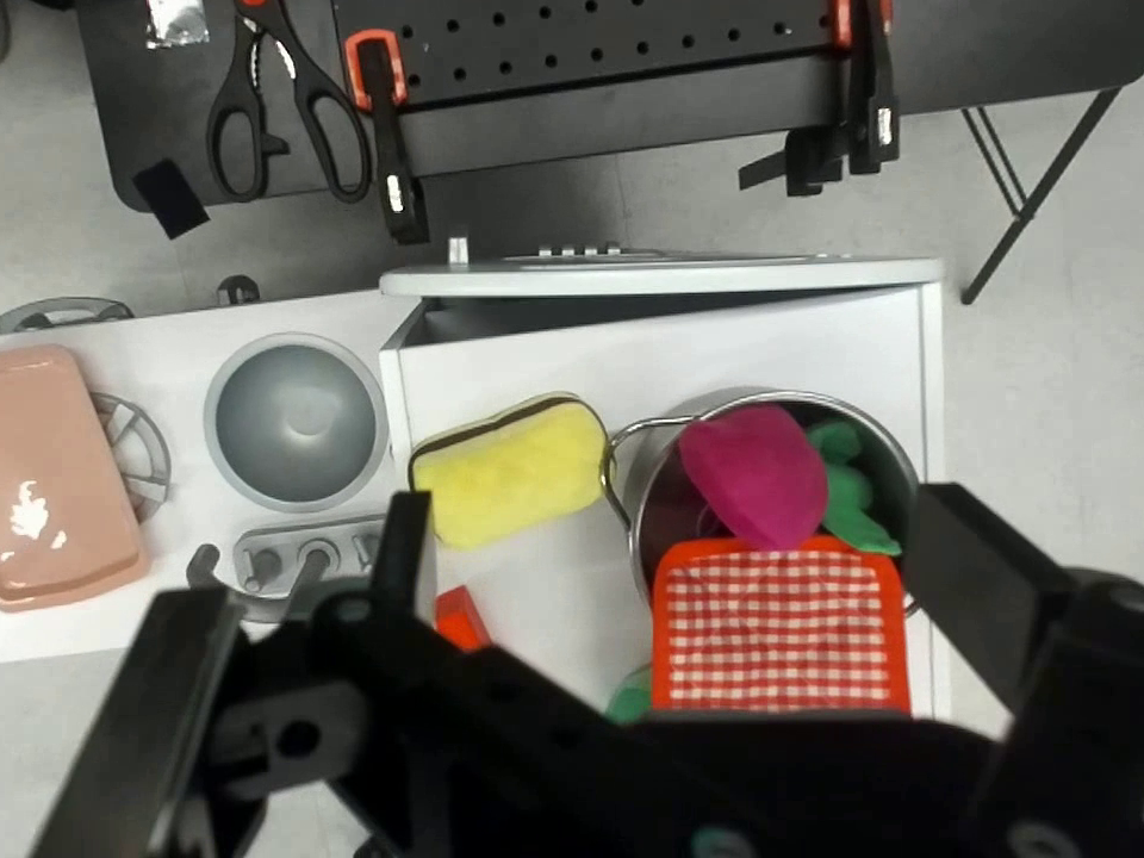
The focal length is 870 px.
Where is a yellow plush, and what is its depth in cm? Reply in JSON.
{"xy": [510, 468], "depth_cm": 35.8}
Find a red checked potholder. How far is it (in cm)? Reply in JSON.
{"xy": [781, 621], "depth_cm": 36.0}
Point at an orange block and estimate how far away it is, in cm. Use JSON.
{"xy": [460, 619], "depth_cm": 39.8}
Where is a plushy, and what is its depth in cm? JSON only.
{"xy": [757, 477], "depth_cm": 33.0}
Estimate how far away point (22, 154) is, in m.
1.149
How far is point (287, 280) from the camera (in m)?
1.195
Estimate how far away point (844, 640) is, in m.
0.356
